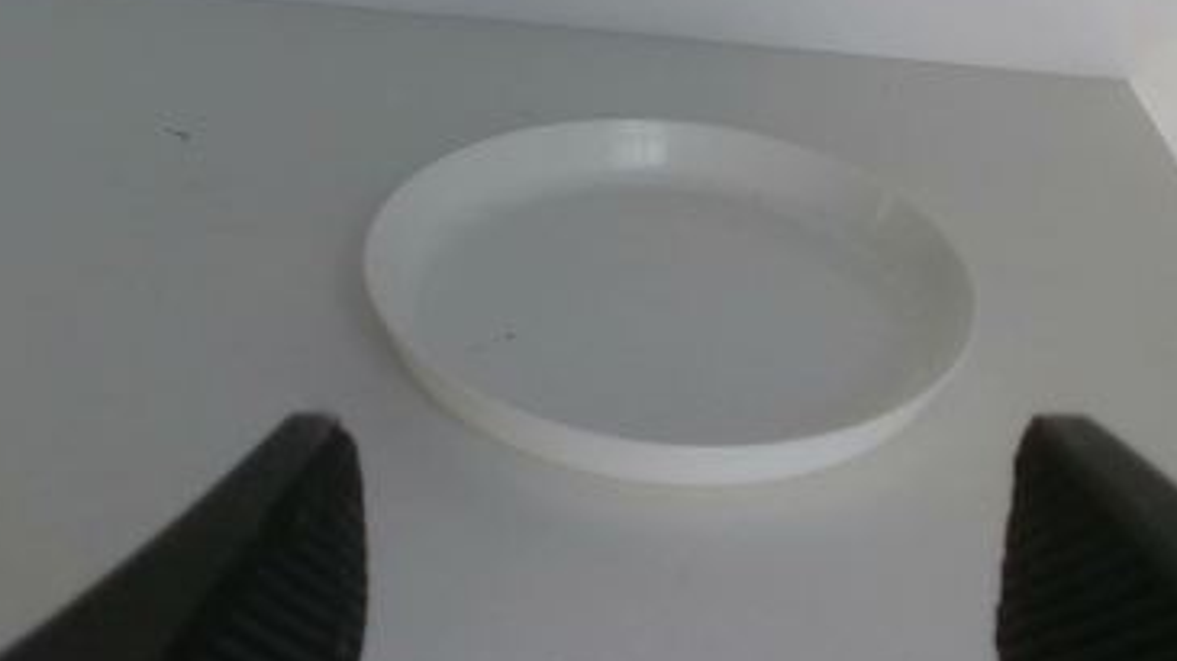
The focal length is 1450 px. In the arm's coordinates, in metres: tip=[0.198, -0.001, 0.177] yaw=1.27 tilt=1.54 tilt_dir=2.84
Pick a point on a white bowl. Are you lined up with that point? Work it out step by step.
White bowl: pixel (669, 291)
Going straight down, the gripper lands: below the image
Gap right in the image ≈ 0.014 m
Gap up in the image ≈ 0.311 m
Image right, in the arm's axes = (cos(yaw), sin(yaw)) = (cos(1.27), sin(1.27)) = (0.296, 0.955)
Image up, in the arm's axes = (-sin(yaw), cos(yaw)) = (-0.955, 0.296)
Move = gap right × image right + gap up × image up = 0.014 × (0.296, 0.955) + 0.311 × (-0.955, 0.296) = (-0.293, 0.105) m
Target = tip + move = (0.198, -0.001) + (-0.293, 0.105) = (-0.095, 0.104) m
Length of the move = √((-0.293)² + 0.105²) = 0.311 m
Lined up (within 0.02 m)? 0.311 ≥ 0.02, so no
